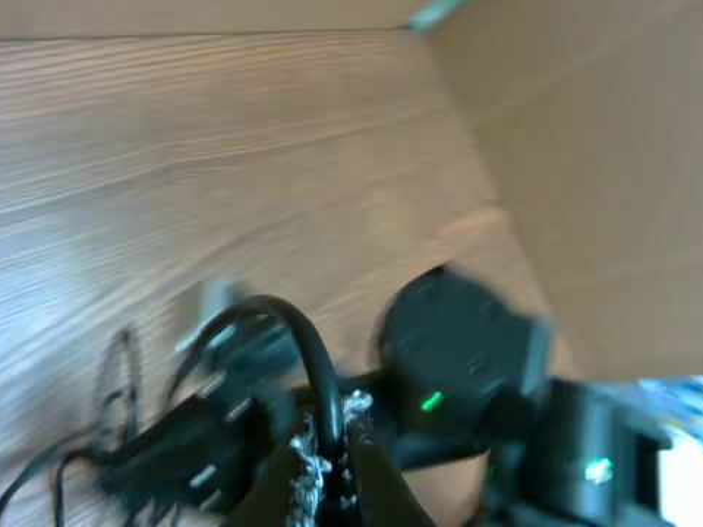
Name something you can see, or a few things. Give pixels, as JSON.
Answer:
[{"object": "raised black strand", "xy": [295, 330]}]

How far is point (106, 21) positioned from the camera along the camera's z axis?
0.49 metres

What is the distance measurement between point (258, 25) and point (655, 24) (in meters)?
0.60

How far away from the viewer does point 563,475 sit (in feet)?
0.75

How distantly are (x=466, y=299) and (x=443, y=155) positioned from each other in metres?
0.72

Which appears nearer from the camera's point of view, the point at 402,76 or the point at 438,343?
the point at 438,343

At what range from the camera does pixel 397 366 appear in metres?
0.20

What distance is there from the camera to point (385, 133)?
79.5cm

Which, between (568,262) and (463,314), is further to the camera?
(568,262)

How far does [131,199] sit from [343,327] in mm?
297

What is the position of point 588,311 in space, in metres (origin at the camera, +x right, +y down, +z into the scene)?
(0.480, 0.097, 0.972)

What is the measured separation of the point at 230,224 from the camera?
0.55m

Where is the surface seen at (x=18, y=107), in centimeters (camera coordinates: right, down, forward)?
(-31.4, -14.7, 43.7)

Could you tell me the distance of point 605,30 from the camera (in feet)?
2.54

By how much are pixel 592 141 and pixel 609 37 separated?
6.62 inches

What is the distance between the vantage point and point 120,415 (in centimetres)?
42.4

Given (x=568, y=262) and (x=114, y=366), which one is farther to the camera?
(x=568, y=262)

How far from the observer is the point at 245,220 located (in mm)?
569
